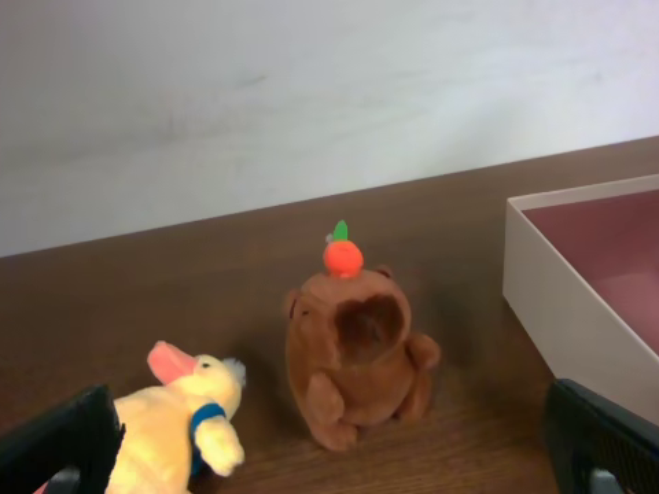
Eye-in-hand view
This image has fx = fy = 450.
During a left-to-right gripper sweep in the camera's view, is the yellow duck plush at [176, 413] reached after or before the gripper's present spot?
=> Before.
If a marble started at the yellow duck plush at [176, 413] and rolled straight toward the right edge of the photo, would it cross the photo's centre line?
=> Yes.
